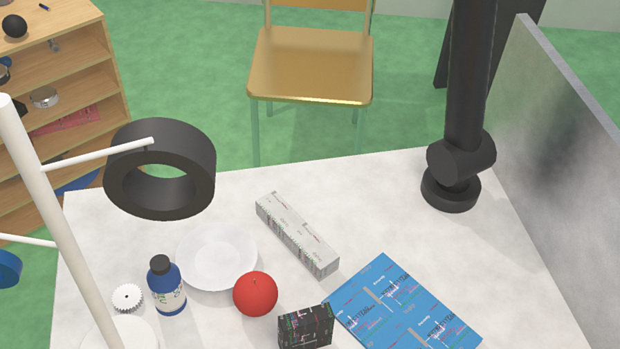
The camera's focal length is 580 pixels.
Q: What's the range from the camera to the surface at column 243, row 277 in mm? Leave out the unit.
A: 920
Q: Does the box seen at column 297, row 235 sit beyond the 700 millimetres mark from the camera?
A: yes
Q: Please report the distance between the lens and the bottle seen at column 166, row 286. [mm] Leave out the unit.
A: 875
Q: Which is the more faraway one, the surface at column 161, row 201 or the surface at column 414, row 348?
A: surface at column 414, row 348
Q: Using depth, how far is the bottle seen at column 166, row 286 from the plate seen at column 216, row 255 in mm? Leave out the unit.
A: 150
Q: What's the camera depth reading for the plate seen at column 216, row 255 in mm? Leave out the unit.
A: 1013
